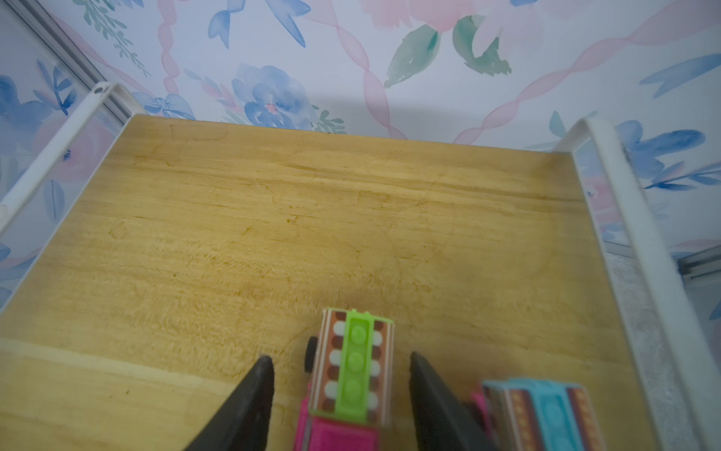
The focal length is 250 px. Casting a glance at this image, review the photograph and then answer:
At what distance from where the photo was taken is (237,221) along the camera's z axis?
5.54 inches

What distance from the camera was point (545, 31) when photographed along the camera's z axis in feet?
0.882

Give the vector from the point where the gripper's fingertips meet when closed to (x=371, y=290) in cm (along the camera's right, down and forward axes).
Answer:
(1.6, -2.1, 2.7)

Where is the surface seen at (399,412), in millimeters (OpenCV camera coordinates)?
(24, 70, 101)

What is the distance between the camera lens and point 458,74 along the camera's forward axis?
1.080ft

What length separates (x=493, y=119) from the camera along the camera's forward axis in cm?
36.3

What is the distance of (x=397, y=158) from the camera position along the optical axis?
15.4 centimetres

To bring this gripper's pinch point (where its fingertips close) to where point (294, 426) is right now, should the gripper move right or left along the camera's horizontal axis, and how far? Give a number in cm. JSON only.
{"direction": "left", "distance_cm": 1.7}

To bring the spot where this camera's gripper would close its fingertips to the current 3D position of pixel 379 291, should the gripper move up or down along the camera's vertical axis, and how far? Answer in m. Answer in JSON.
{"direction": "up", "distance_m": 0.020}

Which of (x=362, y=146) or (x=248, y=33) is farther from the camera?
(x=248, y=33)

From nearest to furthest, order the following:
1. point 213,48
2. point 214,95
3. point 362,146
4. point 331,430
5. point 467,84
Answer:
point 331,430
point 362,146
point 467,84
point 213,48
point 214,95

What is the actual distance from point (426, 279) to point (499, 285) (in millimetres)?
34

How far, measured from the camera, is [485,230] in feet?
0.435

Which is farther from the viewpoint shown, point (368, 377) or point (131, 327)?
point (131, 327)

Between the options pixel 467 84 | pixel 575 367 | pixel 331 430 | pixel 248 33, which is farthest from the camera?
pixel 248 33

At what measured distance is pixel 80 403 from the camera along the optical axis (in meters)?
0.106

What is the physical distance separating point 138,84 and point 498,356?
70.6 centimetres

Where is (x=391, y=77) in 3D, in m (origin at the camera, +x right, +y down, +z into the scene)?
(0.071, -0.195, 0.357)

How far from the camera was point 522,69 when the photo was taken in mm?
303

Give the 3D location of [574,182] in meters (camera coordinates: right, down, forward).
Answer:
(0.132, -0.022, 0.143)

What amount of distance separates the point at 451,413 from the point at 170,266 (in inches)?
5.36

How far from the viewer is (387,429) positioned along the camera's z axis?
0.099 metres

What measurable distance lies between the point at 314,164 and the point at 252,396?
0.116 metres

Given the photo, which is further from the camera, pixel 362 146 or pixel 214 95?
pixel 214 95

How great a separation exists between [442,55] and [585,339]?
1.053 ft

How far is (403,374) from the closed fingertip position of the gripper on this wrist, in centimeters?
3.1

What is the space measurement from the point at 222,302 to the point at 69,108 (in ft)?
2.222
